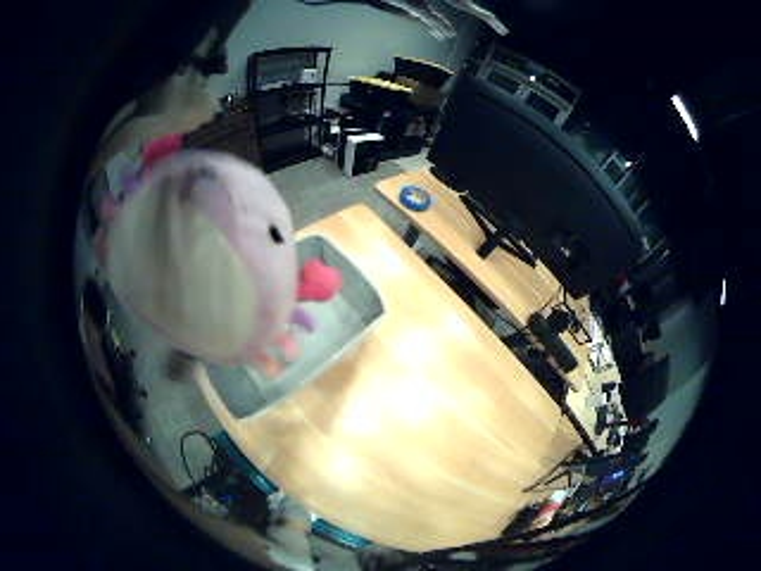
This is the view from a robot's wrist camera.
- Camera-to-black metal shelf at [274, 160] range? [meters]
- Approx. 1.73 meters
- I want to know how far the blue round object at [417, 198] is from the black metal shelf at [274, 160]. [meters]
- Approx. 2.17 meters
